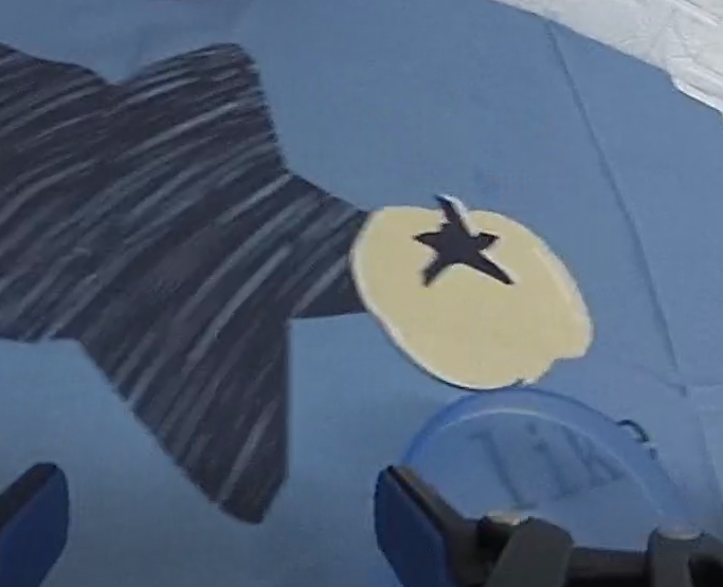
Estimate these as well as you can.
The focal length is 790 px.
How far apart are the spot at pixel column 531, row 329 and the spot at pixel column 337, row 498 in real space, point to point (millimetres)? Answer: 117
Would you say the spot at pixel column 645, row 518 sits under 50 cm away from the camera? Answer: Yes
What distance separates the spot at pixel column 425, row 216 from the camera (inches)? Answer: 12.8
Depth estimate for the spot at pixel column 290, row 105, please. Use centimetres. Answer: 34.4
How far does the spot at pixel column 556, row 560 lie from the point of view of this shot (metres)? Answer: 0.094
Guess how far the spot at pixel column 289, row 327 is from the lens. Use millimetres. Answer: 262
